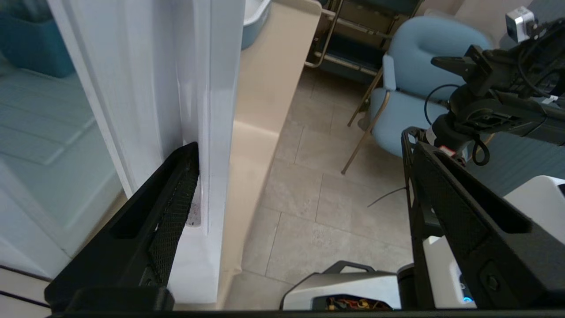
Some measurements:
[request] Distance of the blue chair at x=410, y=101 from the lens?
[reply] 165.4 cm.
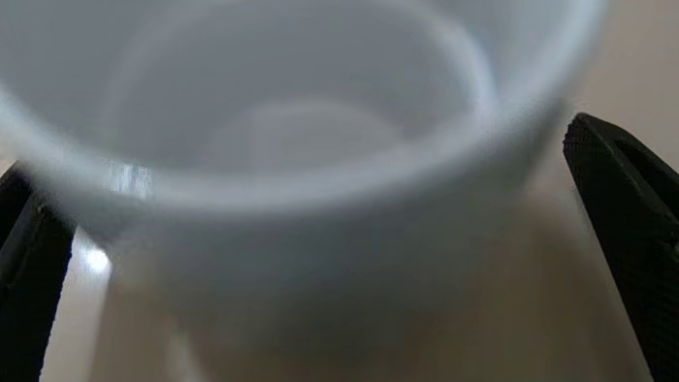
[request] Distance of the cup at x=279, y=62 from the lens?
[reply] 13.2 cm.
